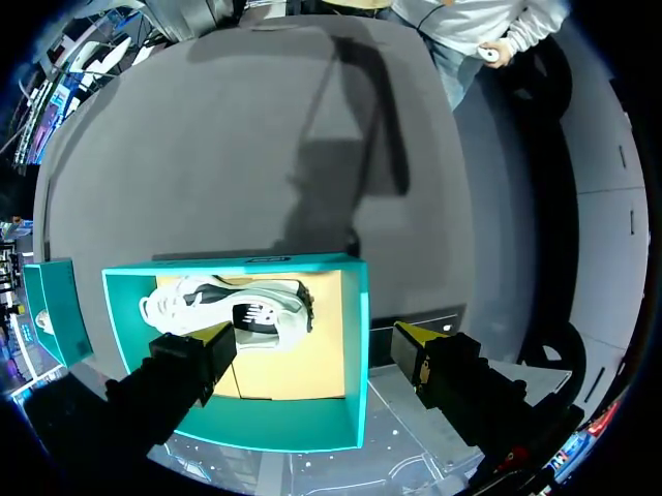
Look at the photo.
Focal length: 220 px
Operator: Need depth of the spot at (460, 282) from the camera. I need it in mm.
Robot: ~375 mm
Operator: How far does the spot at (284, 113) lie from the point of view of this shot? I need it in mm.
Robot: ~338 mm
Operator: Please compute the straight-line distance between the spot at (202, 153) and the spot at (419, 90). I need it in mm.
Robot: ~465 mm
Operator: What depth would a depth sensor at the camera report for the spot at (411, 126)? I need it in mm.
Robot: ~355 mm
Operator: Estimate the distance from the camera to the spot at (419, 90). I need it in mm.
Robot: ~352 mm
Operator: Give the depth of the spot at (319, 301) relative to the camera. I need it in mm.
Robot: ~355 mm
